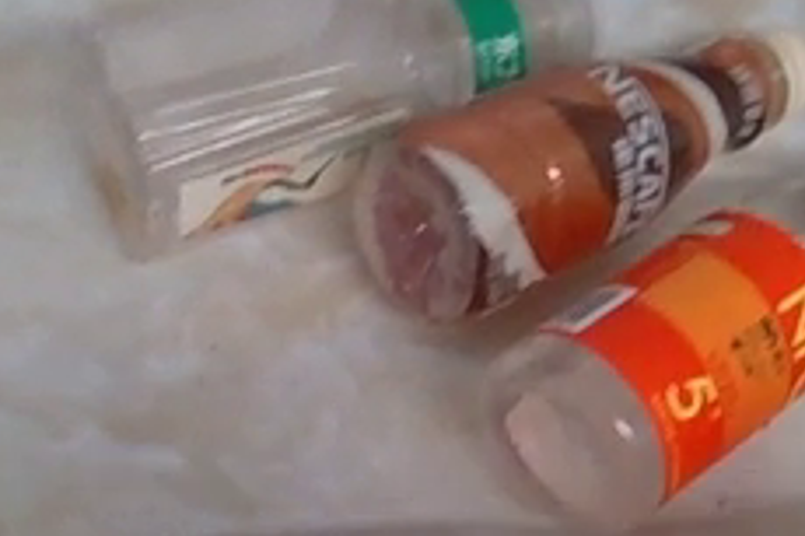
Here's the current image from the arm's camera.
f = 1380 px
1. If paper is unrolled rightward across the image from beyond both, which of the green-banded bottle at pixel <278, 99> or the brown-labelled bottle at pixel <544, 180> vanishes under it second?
The brown-labelled bottle
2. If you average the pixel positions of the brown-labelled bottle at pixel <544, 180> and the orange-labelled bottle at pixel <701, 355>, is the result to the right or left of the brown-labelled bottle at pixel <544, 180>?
Right
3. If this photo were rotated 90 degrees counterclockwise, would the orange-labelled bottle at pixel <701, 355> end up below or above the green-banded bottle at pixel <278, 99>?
Above
